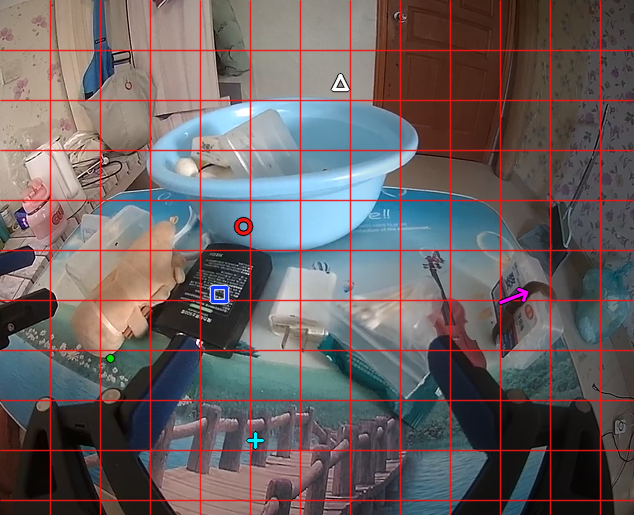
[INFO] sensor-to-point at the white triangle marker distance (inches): 52.9
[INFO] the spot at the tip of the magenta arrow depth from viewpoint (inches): 5.6
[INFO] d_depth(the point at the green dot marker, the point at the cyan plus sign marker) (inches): 1.1
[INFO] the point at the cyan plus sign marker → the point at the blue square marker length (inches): 3.9
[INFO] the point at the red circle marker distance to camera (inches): 7.9
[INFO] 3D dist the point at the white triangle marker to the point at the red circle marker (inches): 59.3
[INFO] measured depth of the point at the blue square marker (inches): 7.2
